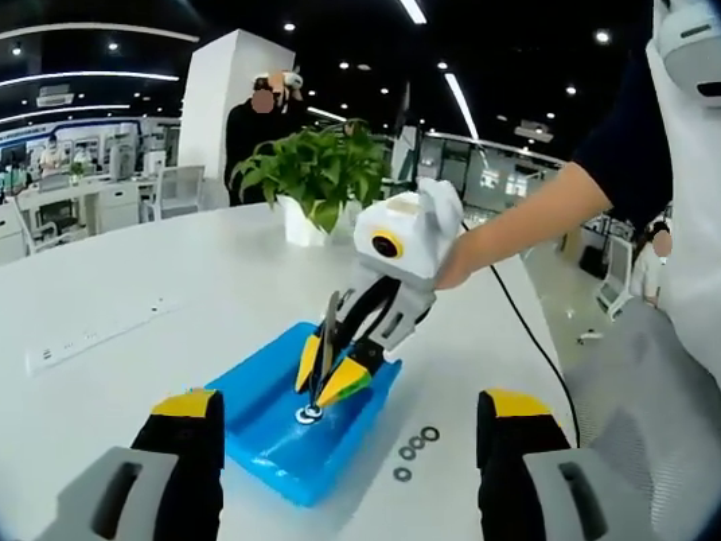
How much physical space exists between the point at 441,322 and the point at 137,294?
0.53m

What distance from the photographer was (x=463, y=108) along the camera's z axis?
166.04 inches

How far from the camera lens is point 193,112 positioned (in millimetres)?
2704

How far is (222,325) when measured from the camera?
0.36 meters

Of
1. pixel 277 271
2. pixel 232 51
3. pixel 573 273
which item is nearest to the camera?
pixel 277 271

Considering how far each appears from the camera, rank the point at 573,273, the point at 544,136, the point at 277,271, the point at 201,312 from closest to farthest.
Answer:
the point at 201,312 → the point at 277,271 → the point at 573,273 → the point at 544,136

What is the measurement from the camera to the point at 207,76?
2473mm

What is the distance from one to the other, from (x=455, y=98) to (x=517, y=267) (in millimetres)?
4525

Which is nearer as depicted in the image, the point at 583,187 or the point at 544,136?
the point at 583,187

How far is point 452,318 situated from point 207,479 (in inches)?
18.23

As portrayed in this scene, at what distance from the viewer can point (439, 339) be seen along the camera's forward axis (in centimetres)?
40.6

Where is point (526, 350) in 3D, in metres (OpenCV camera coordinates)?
(0.270, 0.130, 0.391)

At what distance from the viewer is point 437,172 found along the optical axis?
16.990ft

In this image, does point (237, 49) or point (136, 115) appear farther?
point (136, 115)

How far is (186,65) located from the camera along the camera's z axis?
9.784ft

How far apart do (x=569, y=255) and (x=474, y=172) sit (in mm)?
2421

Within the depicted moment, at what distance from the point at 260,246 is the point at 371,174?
0.33 metres

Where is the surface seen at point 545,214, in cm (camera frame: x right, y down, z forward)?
(20.0, -5.9, 25.6)

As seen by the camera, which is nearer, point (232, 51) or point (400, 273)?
point (400, 273)

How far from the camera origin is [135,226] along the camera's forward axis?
73.2cm

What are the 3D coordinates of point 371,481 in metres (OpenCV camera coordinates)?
(0.011, 0.173, 0.187)

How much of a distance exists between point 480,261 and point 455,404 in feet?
0.53

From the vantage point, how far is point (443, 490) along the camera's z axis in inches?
7.03
